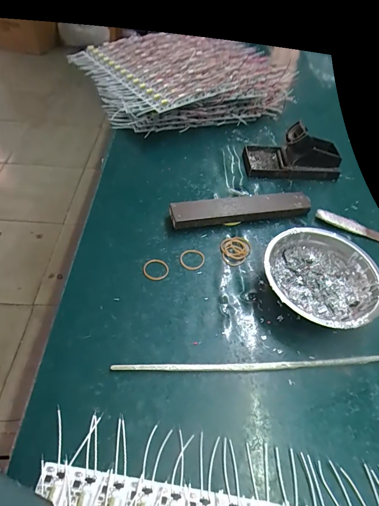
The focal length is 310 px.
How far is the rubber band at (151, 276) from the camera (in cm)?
36.6
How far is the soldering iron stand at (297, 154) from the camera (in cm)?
49.3
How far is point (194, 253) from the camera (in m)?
0.38
